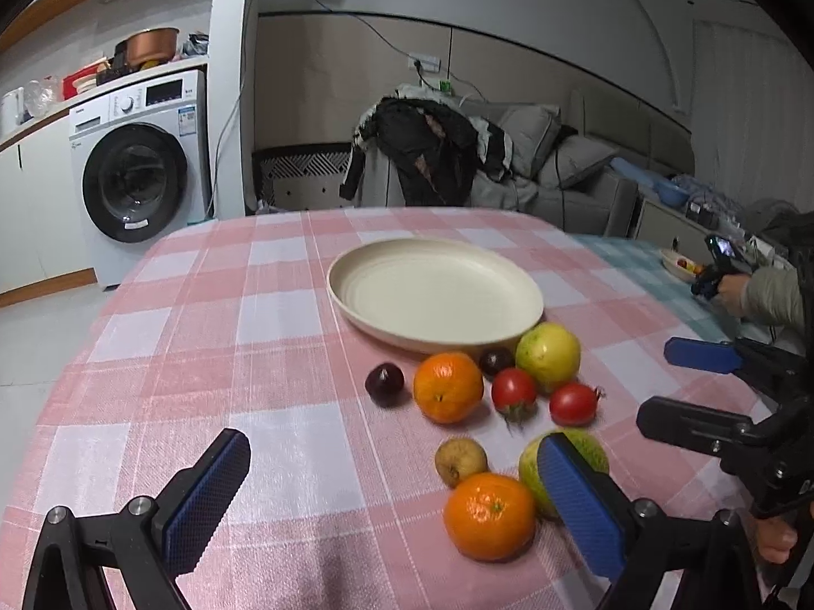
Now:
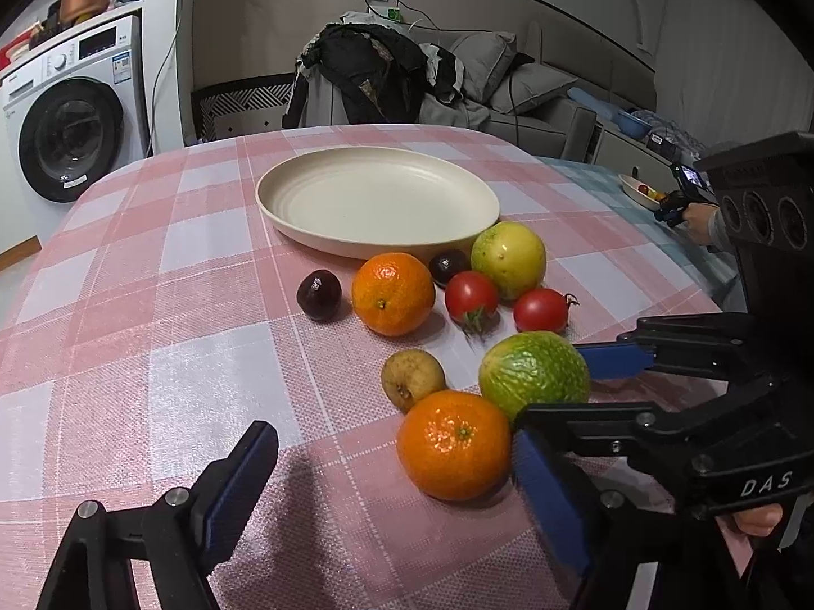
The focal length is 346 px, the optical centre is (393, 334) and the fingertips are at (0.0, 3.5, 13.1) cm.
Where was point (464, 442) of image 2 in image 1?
[496, 515]
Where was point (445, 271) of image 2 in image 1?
[493, 366]
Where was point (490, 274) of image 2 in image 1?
[531, 371]
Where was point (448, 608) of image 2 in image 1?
out of view
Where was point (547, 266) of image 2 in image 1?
[582, 360]
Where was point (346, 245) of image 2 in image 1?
[409, 340]
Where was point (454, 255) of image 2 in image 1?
[501, 352]
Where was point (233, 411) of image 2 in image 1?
[305, 476]
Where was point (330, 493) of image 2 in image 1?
[385, 548]
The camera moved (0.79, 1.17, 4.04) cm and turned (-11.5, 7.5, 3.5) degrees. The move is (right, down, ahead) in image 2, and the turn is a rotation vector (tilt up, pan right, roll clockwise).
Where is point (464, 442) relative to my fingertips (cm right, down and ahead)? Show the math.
Match in image 1: (496, 515)
Lens distortion: too large to triangulate
Depth ≈ 10.6 cm
Right of the camera ≈ 2.3 cm
Down from the camera ≈ 3.5 cm
From the fingertips = (right, down, depth) − fingertips = (2.3, 3.5, 10.6) − (0.0, 3.5, 13.1) = (2.3, 0.0, -2.5) cm
Is that point where the fingertips would close? maybe
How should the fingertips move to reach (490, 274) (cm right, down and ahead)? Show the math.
Match in image 1: (531, 371)
Lens distortion: too large to triangulate
Depth ≈ 22.8 cm
Right of the camera ≈ 6.6 cm
Down from the camera ≈ -4.1 cm
From the fingertips = (right, down, depth) − fingertips = (6.6, -4.1, 22.8) − (0.0, 3.5, 13.1) = (6.6, -7.6, 9.7) cm
Is that point where the fingertips would close? no
